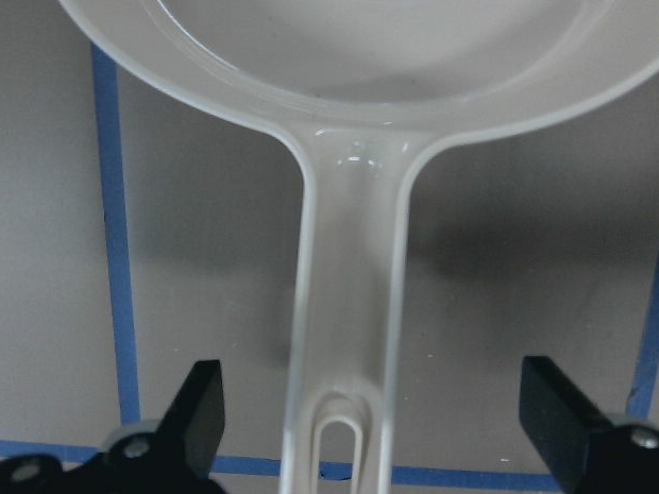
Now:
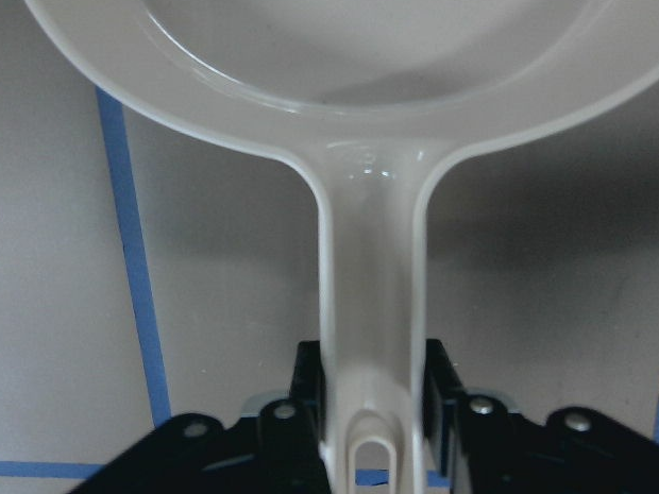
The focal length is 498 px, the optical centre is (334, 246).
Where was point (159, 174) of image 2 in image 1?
[147, 148]
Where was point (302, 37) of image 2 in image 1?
[296, 20]
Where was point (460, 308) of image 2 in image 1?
[437, 300]
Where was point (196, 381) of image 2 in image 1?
[168, 362]
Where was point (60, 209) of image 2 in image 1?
[43, 178]
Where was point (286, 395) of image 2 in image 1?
on the gripper
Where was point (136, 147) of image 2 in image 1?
[125, 119]
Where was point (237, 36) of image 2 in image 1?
[233, 15]
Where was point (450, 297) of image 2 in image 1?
[427, 288]
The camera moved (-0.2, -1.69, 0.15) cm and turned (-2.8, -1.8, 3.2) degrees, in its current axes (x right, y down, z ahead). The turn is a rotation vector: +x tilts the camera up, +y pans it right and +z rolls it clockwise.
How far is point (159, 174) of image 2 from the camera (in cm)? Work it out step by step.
Match in image 1: (147, 148)
Lens distortion: small
Without the rotation = (147, 148) rotated by (2.8, 1.8, -3.2) degrees = (157, 134)
Parallax in y = 134 - 174 = -40 px
Pixels from centre = 134 - 246 = -112 px
Depth = (focal length * move down - pixels from centre * move ahead) / parallax = (498 * (-1.69) - (-112) * 0.15) / (-40) = (-841.62 - (-16.8)) / (-40) = -824.82 / (-40) = 20.6 cm
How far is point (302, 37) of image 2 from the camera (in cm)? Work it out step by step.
Match in image 1: (296, 20)
Lens distortion: small
Without the rotation = (296, 20) rotated by (2.8, 1.8, -3.2) degrees = (297, -7)
Parallax in y = -7 - 37 = -44 px
Pixels from centre = -7 - 246 = -253 px
Depth = (focal length * move down - pixels from centre * move ahead) / parallax = (498 * (-1.69) - (-253) * 0.15) / (-44) = (-841.62 - (-37.95)) / (-44) = -803.67 / (-44) = 18.3 cm
